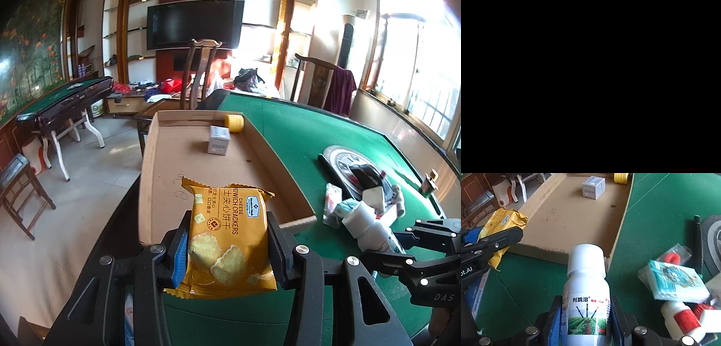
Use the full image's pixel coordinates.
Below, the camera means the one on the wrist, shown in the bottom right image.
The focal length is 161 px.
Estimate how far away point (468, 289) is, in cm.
25.6
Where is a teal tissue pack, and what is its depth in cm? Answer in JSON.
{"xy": [673, 281], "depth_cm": 15.4}
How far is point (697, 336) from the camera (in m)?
0.116
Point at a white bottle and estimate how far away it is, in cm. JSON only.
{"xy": [586, 303], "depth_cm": 9.6}
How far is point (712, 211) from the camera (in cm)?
27.2
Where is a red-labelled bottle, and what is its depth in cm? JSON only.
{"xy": [684, 320], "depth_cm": 12.9}
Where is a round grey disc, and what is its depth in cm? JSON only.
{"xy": [715, 227], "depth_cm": 24.2}
